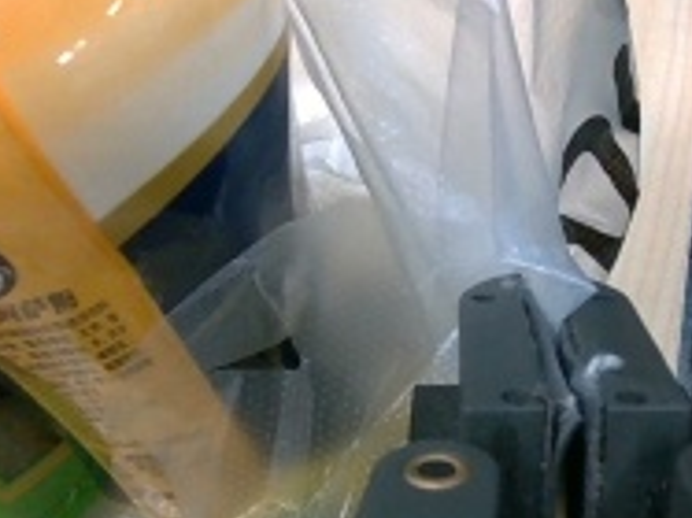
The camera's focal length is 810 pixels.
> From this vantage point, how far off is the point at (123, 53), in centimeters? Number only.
7.6
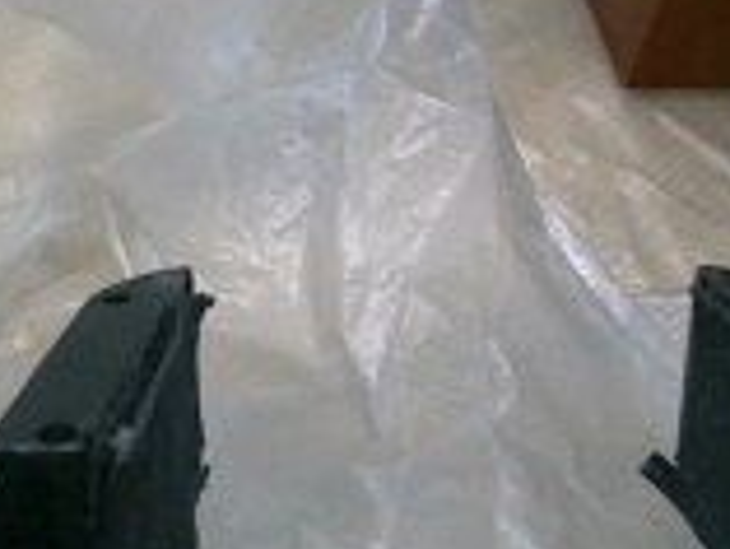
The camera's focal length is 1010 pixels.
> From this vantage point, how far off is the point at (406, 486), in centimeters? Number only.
17.0
